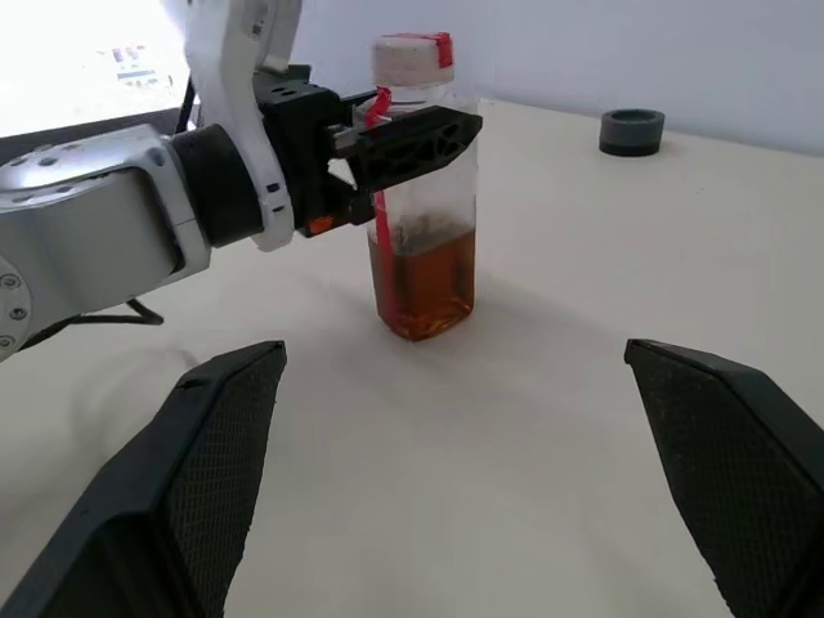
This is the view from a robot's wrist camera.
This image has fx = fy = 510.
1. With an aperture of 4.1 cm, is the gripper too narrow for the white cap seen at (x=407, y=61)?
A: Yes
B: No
B
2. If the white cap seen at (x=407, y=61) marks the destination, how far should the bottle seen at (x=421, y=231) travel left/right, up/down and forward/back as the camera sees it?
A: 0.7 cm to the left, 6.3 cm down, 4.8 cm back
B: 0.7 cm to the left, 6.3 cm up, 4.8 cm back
B
